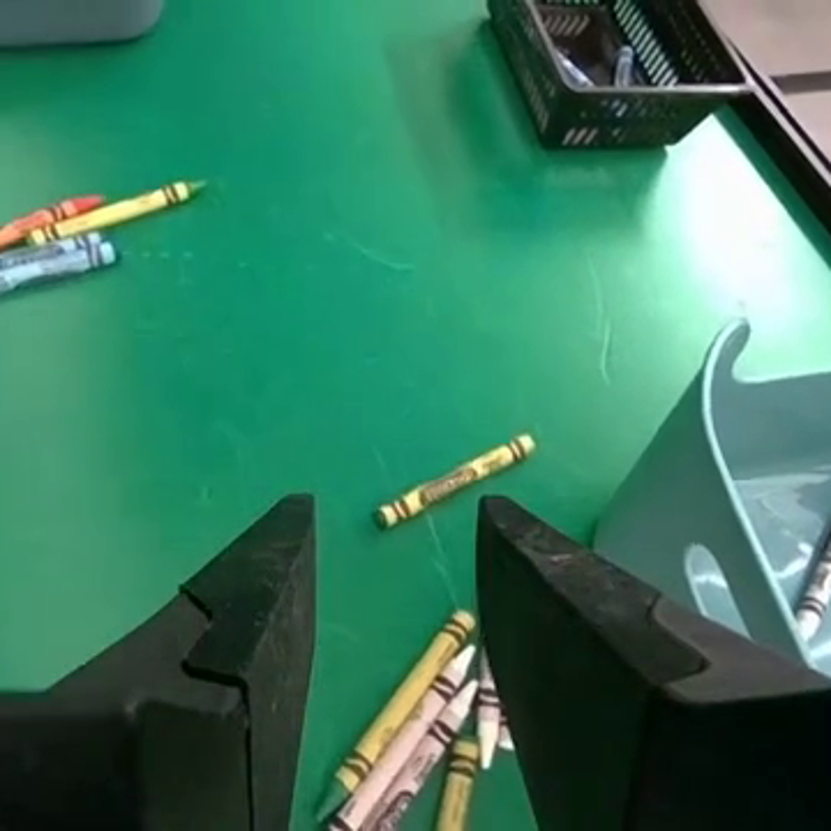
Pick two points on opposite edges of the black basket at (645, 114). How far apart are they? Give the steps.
Physical span ≈ 12.3 cm
Edges: (513, 73), (742, 73)
Apparent span = 742 - 513 = 229 px
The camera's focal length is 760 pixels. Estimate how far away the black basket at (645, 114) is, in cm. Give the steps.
Depth = focal length × physical span / apparent span = 760 × 12.3 / 229 = 40.8 cm
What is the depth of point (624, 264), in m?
0.397
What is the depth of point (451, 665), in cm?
27.9
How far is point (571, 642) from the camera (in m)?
0.075
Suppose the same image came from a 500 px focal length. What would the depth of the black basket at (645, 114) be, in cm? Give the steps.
Depth = focal length × physical span / apparent span = 500 × 12.3 / 229 = 26.9 cm
